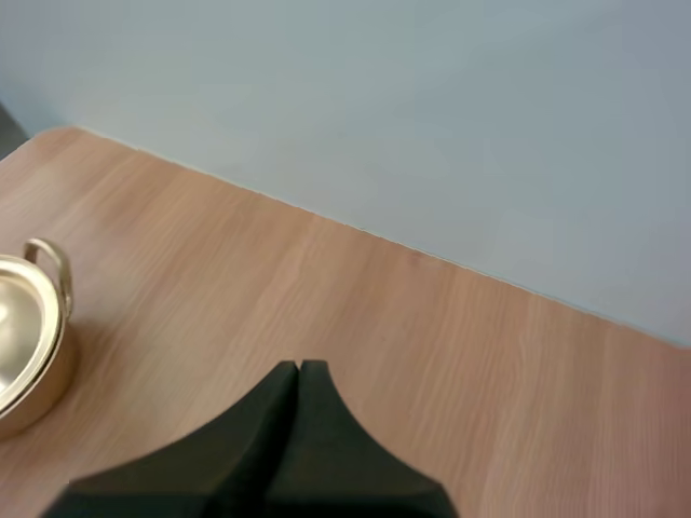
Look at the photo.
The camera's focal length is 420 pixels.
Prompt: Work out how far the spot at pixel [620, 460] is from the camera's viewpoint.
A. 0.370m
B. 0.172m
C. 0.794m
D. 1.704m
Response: A

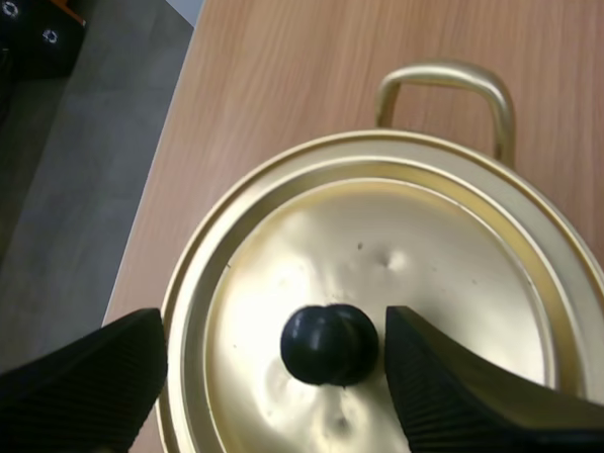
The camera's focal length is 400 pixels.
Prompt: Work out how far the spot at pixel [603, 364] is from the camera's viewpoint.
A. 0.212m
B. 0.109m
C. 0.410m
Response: B

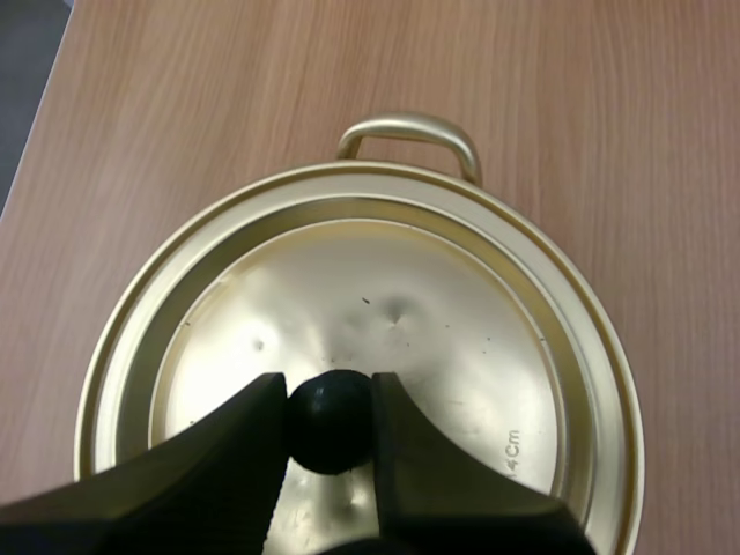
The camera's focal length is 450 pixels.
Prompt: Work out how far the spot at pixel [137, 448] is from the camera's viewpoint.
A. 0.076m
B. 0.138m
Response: B

